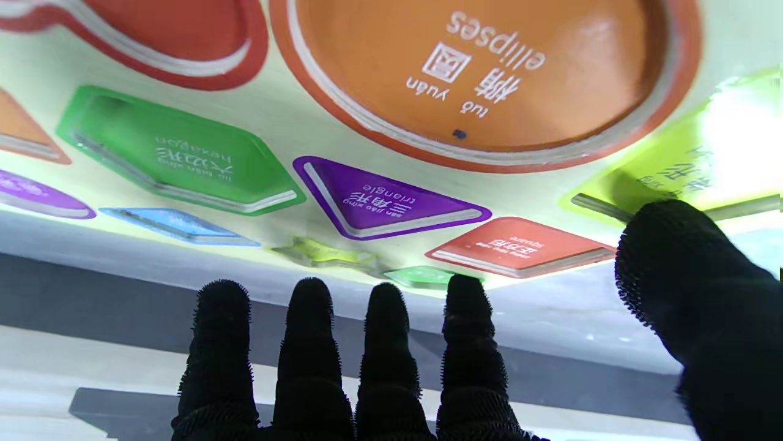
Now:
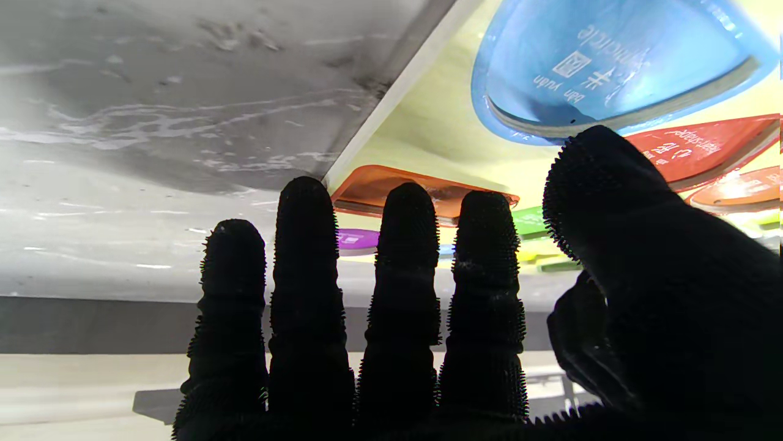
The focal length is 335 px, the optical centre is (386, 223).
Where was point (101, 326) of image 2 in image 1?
[52, 296]
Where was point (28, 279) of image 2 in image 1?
out of view
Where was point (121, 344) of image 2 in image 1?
[72, 323]
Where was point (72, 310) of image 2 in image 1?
[20, 271]
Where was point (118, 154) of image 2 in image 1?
out of view
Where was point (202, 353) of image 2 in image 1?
on the gripper
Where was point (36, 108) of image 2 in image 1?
out of view
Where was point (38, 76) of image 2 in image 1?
out of view
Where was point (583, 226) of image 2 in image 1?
on the gripper
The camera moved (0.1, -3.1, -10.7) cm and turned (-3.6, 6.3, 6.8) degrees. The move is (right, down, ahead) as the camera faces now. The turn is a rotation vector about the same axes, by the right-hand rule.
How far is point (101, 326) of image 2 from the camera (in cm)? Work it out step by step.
Same point in image 1: (52, 296)
Lens distortion: small
Corrected for the turn = (52, 296) rotated by (3.6, -6.3, -6.8) degrees = (-12, 327)
Disparity in x = -12 - 101 = -113 px
Pixels from centre = -12 - 386 = -398 px
Depth = (focal length * move right - pixels from centre * move ahead) / disparity = (335 * 0.1 - (-398) * (-10.7)) / (-113) = (33.5 - 4258.6) / (-113) = -4225.1 / (-113) = 37.4 cm
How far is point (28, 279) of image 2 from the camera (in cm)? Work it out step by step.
Same point in image 1: out of view, so can't triangulate
Depth by eye ~ 25.2 cm
